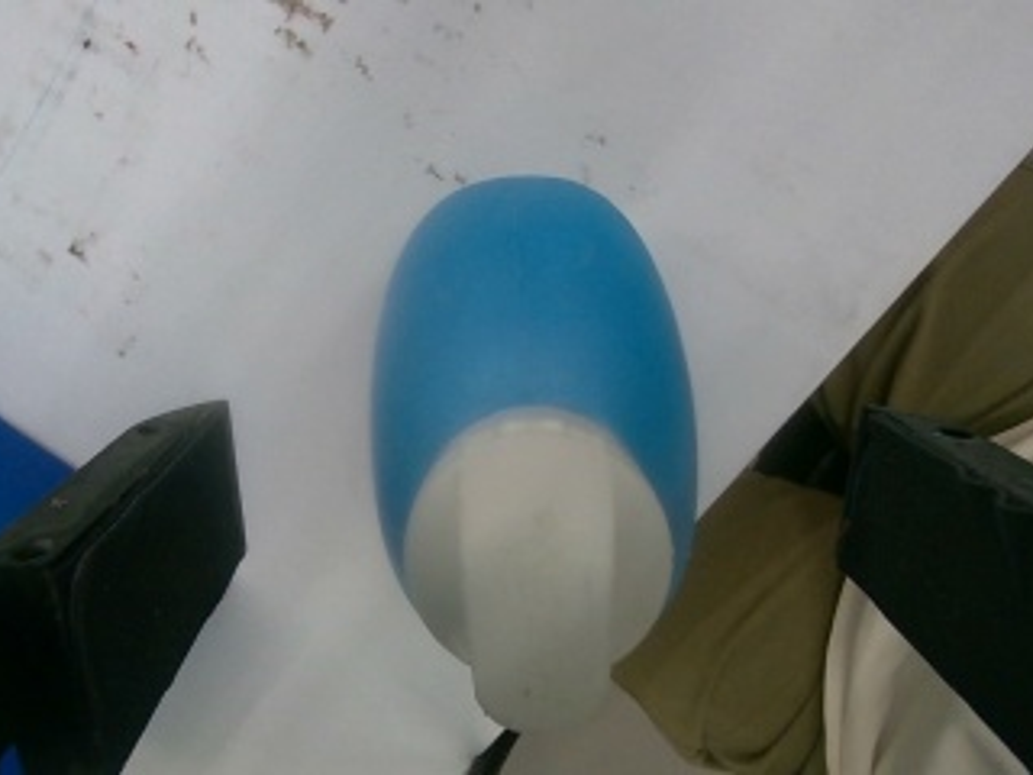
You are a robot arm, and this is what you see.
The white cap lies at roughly 76 mm from the camera.
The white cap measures 31 mm across.
